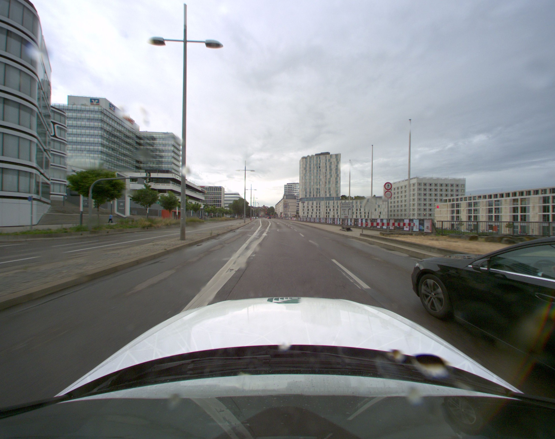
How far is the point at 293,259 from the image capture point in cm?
743

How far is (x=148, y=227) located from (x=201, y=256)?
2496 centimetres

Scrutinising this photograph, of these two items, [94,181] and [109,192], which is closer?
[94,181]

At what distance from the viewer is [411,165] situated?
16.4 metres

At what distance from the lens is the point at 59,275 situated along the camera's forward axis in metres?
4.92

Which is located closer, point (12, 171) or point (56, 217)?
point (12, 171)

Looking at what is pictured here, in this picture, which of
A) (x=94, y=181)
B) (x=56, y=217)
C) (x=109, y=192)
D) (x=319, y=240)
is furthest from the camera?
(x=56, y=217)

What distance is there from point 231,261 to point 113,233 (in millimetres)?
20578

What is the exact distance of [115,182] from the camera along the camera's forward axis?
71.2ft

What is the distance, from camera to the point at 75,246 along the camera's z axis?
11697mm

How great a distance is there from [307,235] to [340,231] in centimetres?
402

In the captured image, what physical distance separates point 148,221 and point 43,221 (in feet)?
38.7

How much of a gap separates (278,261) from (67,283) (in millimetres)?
5304

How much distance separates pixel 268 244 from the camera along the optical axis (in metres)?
11.3

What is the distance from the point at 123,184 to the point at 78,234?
7387 mm

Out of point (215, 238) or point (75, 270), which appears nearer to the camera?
point (75, 270)

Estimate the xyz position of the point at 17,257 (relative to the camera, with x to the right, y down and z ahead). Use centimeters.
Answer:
(-1096, 160, 864)

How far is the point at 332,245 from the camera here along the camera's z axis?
10.7m

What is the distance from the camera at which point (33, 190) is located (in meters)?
23.9

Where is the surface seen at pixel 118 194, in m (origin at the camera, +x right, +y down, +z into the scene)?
(-17.53, -2.57, 22.40)

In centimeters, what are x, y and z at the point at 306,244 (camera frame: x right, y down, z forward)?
(133, 140, 1111)

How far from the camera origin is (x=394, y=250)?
29.7 ft

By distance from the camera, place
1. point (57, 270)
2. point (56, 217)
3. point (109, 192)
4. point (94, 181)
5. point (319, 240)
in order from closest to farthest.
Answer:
point (57, 270), point (319, 240), point (94, 181), point (109, 192), point (56, 217)
